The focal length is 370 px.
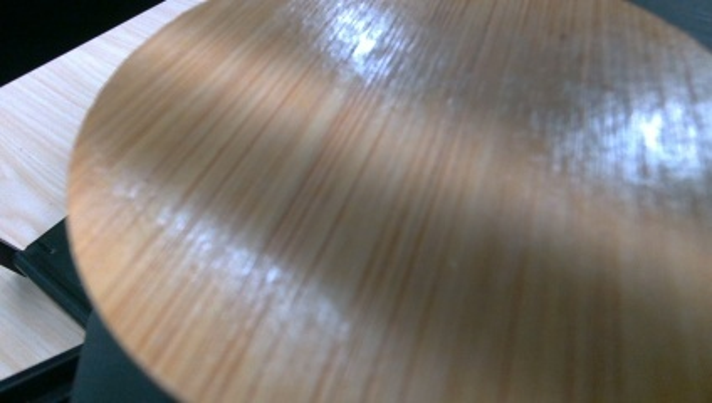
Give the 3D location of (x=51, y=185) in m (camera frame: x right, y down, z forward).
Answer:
(-0.211, -0.011, 0.251)

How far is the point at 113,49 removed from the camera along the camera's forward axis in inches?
13.62

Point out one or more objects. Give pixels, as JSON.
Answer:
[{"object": "wooden disc", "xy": [403, 210]}]

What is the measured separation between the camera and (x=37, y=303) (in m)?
0.201

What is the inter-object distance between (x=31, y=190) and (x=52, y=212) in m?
0.031

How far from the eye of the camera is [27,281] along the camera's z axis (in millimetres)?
209

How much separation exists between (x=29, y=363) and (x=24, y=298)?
40 millimetres

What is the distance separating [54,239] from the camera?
20.9cm

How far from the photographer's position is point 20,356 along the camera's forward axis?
18.5cm

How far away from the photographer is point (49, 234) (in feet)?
0.692

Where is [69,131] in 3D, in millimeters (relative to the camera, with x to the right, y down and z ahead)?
(-222, -54, 281)

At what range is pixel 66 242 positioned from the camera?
0.209 m

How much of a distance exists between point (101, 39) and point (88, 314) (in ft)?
0.993

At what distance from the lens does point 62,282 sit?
0.623ft
